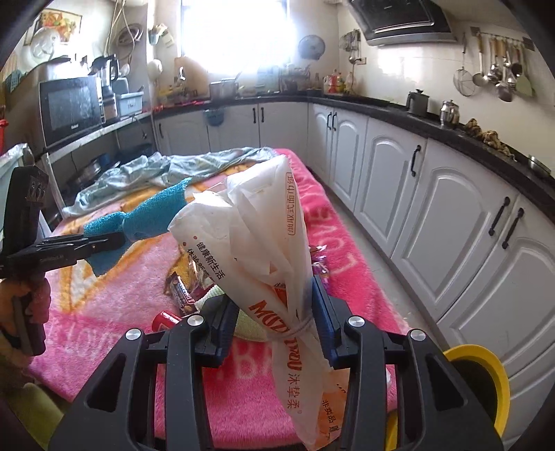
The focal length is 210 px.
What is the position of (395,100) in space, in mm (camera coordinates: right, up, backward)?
(908, 970, -1211)

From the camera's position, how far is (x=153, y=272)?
289 millimetres

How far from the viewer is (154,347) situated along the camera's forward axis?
0.063 meters

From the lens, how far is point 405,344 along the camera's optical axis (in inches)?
2.47

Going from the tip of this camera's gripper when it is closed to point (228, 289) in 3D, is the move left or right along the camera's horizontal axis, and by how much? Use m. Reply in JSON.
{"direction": "left", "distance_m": 0.023}

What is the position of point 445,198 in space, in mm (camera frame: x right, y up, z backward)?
(572, 99, -545)

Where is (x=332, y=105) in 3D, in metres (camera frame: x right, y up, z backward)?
(0.365, 0.794, -1.181)

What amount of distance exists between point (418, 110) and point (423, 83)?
0.253m

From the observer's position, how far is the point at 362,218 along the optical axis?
113.9 cm

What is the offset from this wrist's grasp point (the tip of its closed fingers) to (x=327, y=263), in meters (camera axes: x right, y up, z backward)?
(0.075, -0.016, -0.174)

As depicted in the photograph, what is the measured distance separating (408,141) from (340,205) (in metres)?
0.793

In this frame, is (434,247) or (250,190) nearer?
(250,190)

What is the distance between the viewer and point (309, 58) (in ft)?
5.494

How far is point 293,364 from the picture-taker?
0.096 meters

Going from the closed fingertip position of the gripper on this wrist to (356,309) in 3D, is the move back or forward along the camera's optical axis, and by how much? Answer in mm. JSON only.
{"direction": "forward", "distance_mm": 101}

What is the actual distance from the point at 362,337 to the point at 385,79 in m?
1.890

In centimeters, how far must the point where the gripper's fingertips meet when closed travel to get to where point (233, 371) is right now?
13.2

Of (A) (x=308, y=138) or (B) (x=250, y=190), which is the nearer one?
(B) (x=250, y=190)

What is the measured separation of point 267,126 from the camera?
157.9 centimetres

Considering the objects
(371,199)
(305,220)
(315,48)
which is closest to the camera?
(305,220)

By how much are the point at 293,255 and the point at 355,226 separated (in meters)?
1.253

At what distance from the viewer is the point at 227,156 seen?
2.131 feet

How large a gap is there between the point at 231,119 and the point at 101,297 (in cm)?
157.2

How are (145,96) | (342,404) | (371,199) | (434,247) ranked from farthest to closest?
(145,96), (371,199), (434,247), (342,404)

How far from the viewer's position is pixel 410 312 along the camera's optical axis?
2.504ft

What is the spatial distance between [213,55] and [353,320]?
2.277m
